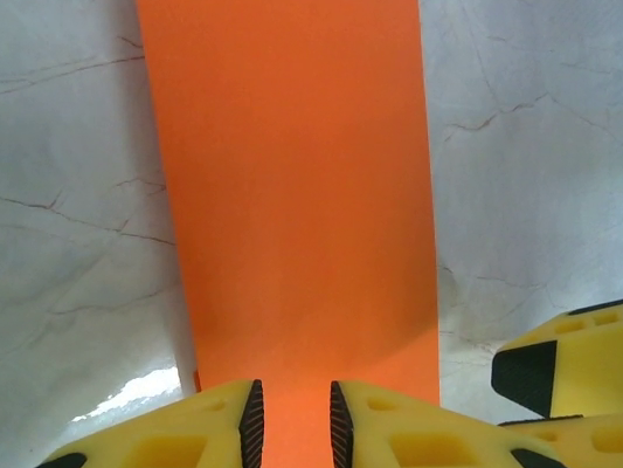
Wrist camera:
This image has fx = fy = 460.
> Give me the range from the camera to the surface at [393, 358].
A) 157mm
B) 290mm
A) 157mm
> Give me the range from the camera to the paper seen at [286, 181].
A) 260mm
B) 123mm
B) 123mm
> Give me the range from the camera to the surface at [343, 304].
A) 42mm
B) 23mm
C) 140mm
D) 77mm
C) 140mm
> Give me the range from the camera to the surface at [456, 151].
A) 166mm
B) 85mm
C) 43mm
A) 166mm
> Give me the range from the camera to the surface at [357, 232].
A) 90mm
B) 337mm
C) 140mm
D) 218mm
C) 140mm
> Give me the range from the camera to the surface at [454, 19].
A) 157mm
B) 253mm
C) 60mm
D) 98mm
A) 157mm
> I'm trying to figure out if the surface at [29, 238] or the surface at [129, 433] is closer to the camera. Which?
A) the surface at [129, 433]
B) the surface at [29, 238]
A) the surface at [129, 433]
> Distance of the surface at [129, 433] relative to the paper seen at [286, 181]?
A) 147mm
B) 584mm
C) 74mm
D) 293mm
C) 74mm
